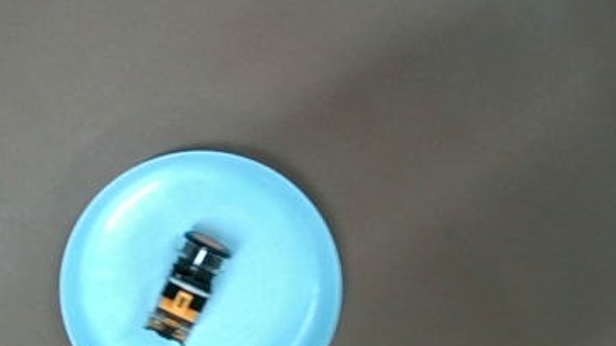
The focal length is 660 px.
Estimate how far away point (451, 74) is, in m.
0.452
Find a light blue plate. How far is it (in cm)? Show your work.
Pixel: (265, 328)
Edge pixels: (60, 288), (340, 288)
Apparent size = 340 − 60 = 280 px
Physical size ≈ 18.5 cm
Depth = focal length × physical size / apparent size = 660 × 18.5 / 280 = 43.6 cm
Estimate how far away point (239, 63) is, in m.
0.445
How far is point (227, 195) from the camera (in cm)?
44.0
